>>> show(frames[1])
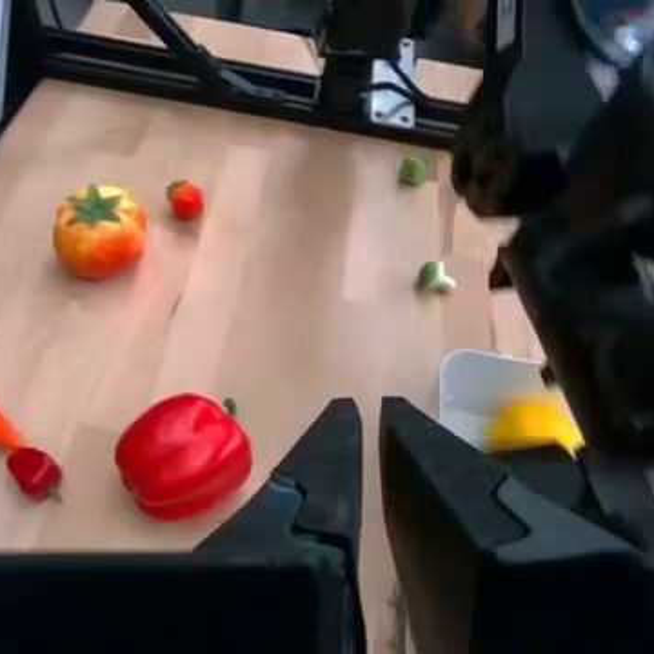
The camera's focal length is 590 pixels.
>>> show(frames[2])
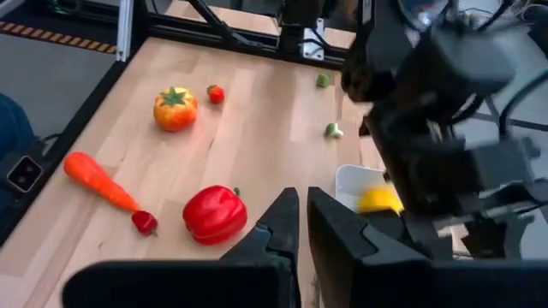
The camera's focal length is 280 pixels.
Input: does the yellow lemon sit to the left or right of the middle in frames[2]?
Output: right
